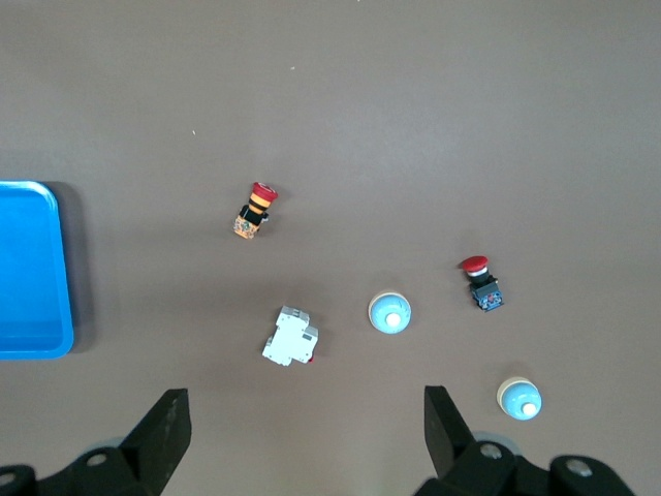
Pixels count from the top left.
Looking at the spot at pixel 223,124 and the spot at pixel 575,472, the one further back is the spot at pixel 223,124.
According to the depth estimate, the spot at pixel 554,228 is 59.9cm from the camera.
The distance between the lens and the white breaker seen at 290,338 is 58.9cm.
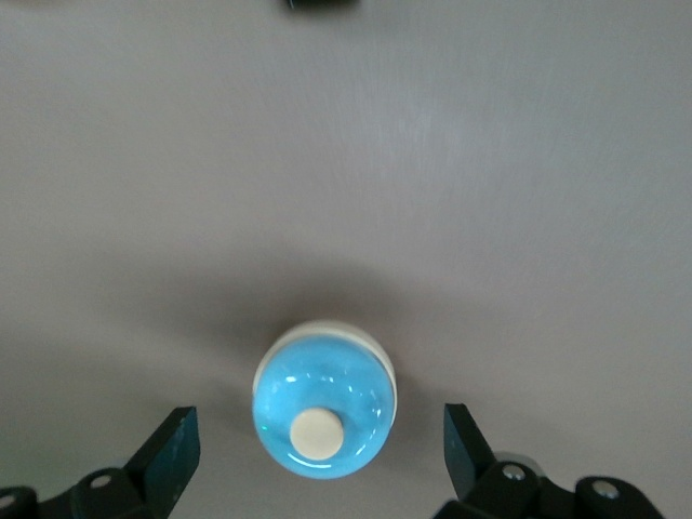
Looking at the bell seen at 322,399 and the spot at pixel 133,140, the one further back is the spot at pixel 133,140.
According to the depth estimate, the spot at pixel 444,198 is 17.8cm from the camera.
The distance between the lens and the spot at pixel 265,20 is 17.4cm.
